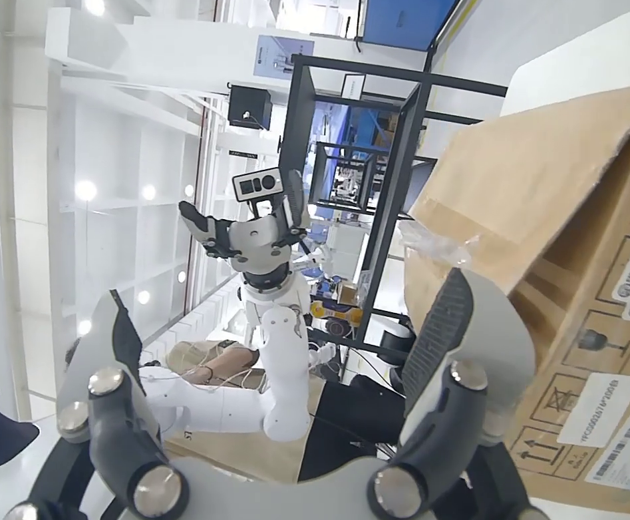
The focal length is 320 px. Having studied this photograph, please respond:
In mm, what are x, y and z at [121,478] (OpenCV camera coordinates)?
(-36, 41, 57)

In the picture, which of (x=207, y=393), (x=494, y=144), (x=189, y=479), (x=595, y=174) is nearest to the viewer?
(x=189, y=479)

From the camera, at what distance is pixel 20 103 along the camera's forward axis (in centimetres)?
274.2

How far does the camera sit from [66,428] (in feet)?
0.224

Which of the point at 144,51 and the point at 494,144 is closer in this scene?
the point at 494,144

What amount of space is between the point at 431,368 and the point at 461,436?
0.021 metres

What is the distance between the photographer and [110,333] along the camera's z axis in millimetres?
88

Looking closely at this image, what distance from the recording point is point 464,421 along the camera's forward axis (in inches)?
2.73

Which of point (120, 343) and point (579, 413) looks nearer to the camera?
point (120, 343)

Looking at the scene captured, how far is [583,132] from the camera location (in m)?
0.176

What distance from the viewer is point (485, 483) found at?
0.240 ft

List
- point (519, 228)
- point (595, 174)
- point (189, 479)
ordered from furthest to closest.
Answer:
point (519, 228)
point (595, 174)
point (189, 479)

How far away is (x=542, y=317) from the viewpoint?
18.4 cm

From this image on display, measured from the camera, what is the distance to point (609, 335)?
0.167 m

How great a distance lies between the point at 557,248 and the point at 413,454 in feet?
0.560

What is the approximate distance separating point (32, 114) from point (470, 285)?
4060 millimetres

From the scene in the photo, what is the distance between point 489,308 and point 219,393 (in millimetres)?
620

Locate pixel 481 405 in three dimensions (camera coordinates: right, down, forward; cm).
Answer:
(3.6, 3.2, 7.2)

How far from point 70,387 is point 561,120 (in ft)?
0.896

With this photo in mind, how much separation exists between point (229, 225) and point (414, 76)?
766 millimetres

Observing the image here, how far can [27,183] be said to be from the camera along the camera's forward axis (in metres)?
2.852

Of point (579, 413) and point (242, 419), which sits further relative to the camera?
point (242, 419)

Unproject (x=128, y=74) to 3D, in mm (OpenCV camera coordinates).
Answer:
(-2173, -2124, 3497)
